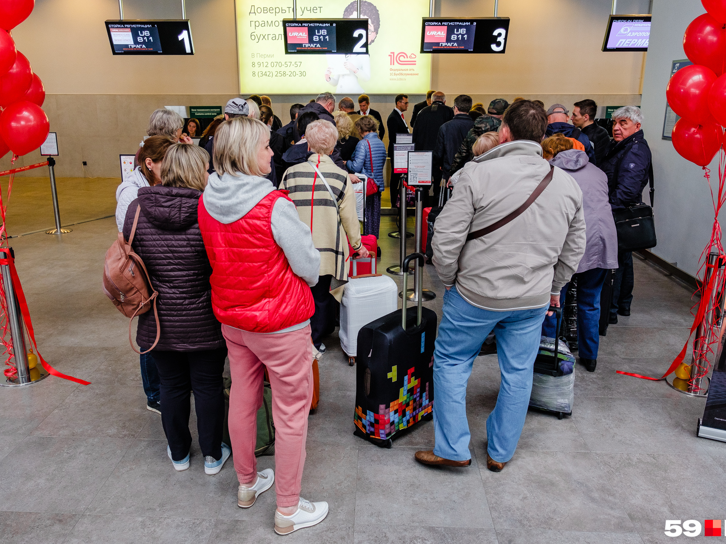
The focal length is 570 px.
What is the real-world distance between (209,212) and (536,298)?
4.47ft

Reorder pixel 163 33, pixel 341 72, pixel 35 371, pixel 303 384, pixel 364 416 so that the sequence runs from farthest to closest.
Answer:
pixel 341 72 → pixel 163 33 → pixel 35 371 → pixel 364 416 → pixel 303 384

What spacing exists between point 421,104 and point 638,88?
5251 millimetres

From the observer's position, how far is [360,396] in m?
2.85

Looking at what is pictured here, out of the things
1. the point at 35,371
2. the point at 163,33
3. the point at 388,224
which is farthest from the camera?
the point at 163,33

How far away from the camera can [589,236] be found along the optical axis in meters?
3.53

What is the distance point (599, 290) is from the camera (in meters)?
3.72

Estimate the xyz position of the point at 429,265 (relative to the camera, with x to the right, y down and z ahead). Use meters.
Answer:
(0.72, -0.07, 6.15)

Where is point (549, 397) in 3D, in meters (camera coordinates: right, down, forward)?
(1.02, 0.68, 3.14)

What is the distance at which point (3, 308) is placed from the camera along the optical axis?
11.9ft

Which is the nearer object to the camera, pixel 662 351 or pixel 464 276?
pixel 464 276

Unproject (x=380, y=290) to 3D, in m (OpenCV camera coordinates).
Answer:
(0.11, 0.12, 3.73)

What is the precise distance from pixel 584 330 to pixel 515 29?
367 inches

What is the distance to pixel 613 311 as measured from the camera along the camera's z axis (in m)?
4.63

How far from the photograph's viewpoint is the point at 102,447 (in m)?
2.89

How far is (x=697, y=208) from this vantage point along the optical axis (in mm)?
5356

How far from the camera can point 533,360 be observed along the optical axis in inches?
101

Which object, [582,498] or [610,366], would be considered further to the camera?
[610,366]

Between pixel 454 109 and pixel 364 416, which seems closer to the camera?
pixel 364 416

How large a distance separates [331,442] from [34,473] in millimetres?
1401

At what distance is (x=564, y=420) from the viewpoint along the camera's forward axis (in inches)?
125

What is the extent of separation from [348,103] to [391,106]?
4658 mm

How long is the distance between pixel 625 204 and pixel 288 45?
654cm
